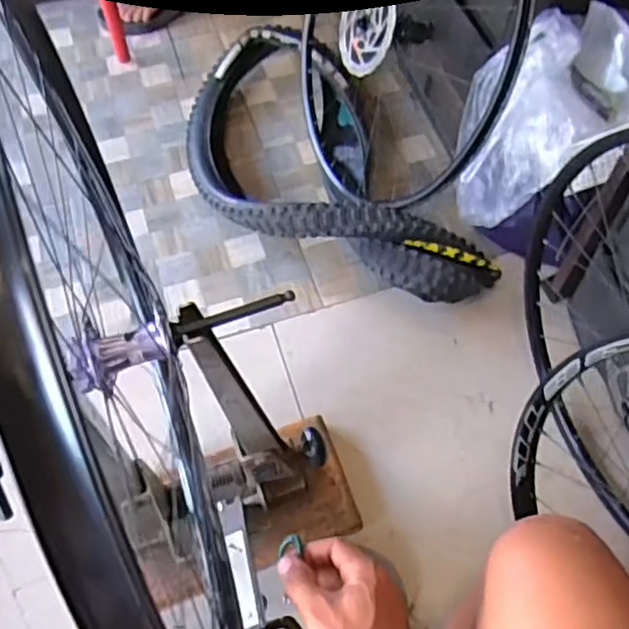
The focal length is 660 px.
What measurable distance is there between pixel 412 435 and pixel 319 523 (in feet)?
0.726

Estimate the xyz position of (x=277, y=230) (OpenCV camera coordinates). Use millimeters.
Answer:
(-62, -141, 1108)

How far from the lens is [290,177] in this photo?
132.0 centimetres

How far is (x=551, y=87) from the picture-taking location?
0.967 meters

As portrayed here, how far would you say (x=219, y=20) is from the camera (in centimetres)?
153.6

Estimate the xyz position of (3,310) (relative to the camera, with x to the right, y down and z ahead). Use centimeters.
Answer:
(-11.9, -0.1, 25.3)

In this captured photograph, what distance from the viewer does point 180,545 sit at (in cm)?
86.0

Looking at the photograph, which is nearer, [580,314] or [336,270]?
[580,314]

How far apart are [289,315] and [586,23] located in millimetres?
646

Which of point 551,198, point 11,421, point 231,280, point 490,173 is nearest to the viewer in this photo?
point 11,421

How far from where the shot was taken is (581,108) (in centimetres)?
95.2

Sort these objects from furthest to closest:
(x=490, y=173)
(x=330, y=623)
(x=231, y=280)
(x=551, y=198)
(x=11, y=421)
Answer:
(x=231, y=280)
(x=490, y=173)
(x=551, y=198)
(x=330, y=623)
(x=11, y=421)

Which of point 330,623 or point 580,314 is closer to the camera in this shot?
point 330,623

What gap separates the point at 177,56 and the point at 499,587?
136.2cm

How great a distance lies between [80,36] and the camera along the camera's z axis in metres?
1.526

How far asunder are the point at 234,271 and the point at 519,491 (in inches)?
24.30

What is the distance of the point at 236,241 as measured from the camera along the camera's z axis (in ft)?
4.082

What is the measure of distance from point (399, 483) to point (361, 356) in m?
0.230

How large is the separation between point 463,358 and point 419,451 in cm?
18.2

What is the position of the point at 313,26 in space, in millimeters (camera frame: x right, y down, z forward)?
(-3, -596, 1369)

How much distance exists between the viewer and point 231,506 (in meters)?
0.874

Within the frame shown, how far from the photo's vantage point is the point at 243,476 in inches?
35.59
